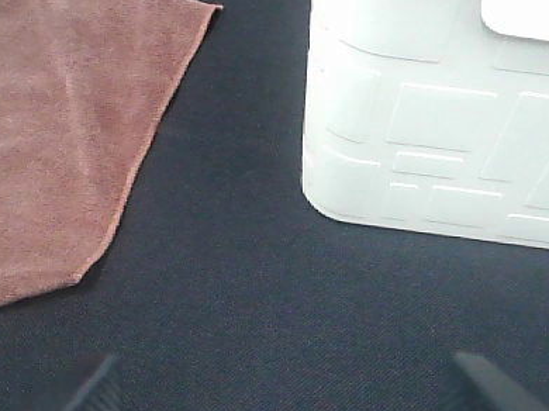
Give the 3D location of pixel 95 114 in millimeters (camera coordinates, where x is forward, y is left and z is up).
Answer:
(503, 127, 64)

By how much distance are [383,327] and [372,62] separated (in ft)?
0.514

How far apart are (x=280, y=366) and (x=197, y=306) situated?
0.061m

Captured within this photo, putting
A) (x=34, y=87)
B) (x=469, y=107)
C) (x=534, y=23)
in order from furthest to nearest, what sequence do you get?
(x=34, y=87) → (x=469, y=107) → (x=534, y=23)

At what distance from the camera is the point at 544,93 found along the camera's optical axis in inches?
13.39

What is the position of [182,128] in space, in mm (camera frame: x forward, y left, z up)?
(500, 65, 54)

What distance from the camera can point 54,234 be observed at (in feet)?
1.426

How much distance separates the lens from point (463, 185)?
40.3cm

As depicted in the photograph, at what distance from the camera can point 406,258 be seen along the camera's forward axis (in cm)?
44.1

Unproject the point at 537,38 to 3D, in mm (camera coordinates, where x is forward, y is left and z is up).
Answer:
(309, -114, 72)

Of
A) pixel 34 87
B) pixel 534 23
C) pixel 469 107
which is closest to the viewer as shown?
pixel 534 23

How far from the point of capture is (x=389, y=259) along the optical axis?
440 millimetres

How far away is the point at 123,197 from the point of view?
1.498 feet

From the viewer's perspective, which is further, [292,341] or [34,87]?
[34,87]

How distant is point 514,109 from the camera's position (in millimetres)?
351

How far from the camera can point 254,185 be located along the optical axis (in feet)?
1.547

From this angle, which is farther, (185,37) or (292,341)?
(185,37)

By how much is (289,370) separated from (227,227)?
0.105 m

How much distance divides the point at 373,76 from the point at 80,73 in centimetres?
26.8

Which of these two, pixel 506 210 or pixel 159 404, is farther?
pixel 506 210

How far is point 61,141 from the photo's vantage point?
484 mm

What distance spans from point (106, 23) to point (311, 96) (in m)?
0.252

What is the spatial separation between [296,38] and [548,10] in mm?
296
